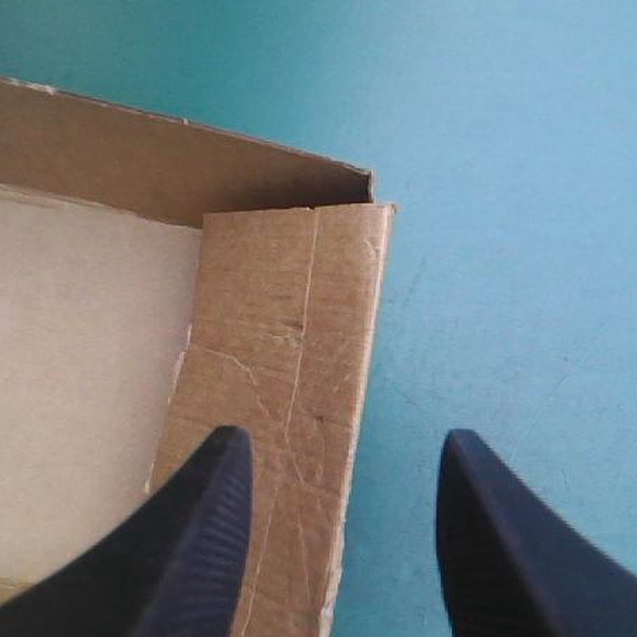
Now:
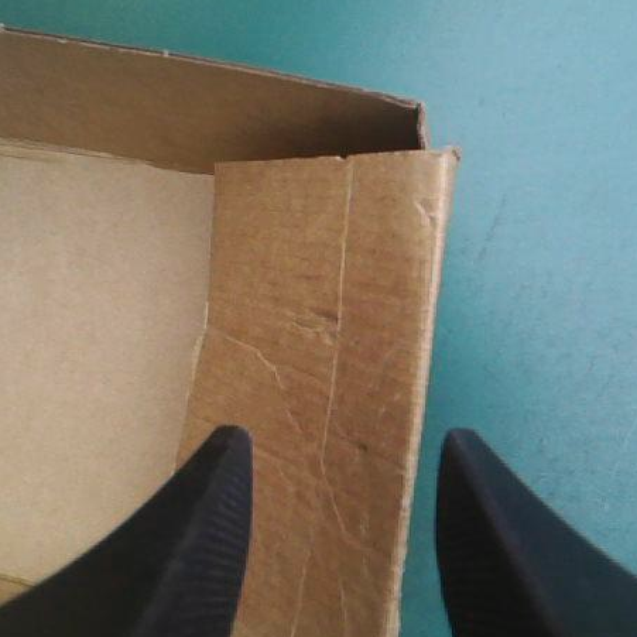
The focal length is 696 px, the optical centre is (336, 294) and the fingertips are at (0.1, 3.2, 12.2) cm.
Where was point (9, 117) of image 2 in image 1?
[22, 166]
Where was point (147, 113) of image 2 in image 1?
[150, 170]
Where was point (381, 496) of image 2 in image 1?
[333, 451]
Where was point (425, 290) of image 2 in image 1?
[370, 300]
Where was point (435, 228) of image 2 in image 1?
[378, 257]
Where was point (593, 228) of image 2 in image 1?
[490, 287]
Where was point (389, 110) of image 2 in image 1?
[347, 175]
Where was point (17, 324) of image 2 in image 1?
[5, 345]
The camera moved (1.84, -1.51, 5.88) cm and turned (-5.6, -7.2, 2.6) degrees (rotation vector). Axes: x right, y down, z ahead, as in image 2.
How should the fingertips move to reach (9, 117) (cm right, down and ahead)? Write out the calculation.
Same point in image 1: (22, 166)
Lens distortion: small
Corrected for the turn = (22, 166) rotated by (5.6, 7.2, -2.6) degrees = (110, 114)
Disparity in x = 110 - 9 = 101 px
Pixels from centre = 110 - 336 = -226 px
Depth = (focal length * move right - pixels from centre * move ahead) / disparity = (696 * 1.84 - (-226) * 5.88) / 101 = (1280.64 - (-1328.88)) / 101 = 2609.52 / 101 = 25.8 cm
Right of the camera = (x - centre x) * depth / focal length = (9 - 336) * 25.8 / 696 = -12.1 cm
Down from the camera = (y - centre y) * depth / focal length = (117 - 294) * 25.8 / 696 = -6.6 cm
Offset = (right, down, depth) - fingertips = (-12.1, -6.6, 25.8) - (0.1, 3.2, 12.2) = (-12.2, -9.8, 13.6) cm
Between the fingers? no
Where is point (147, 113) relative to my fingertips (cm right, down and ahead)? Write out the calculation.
Same point in image 1: (150, 170)
Lens distortion: small
Corrected for the turn = (150, 170) rotated by (5.6, 7.2, -2.6) degrees = (231, 109)
Disparity in x = 231 - 147 = 84 px
Pixels from centre = 231 - 336 = -105 px
Depth = (focal length * move right - pixels from centre * move ahead) / disparity = (696 * 1.84 - (-105) * 5.88) / 84 = (1280.64 - (-617.4)) / 84 = 1898.04 / 84 = 22.6 cm
Right of the camera = (x - centre x) * depth / focal length = (147 - 336) * 22.6 / 696 = -6.1 cm
Down from the camera = (y - centre y) * depth / focal length = (113 - 294) * 22.6 / 696 = -5.9 cm
Offset = (right, down, depth) - fingertips = (-6.1, -5.9, 22.6) - (0.1, 3.2, 12.2) = (-6.2, -9.1, 10.4) cm
Between the fingers? no
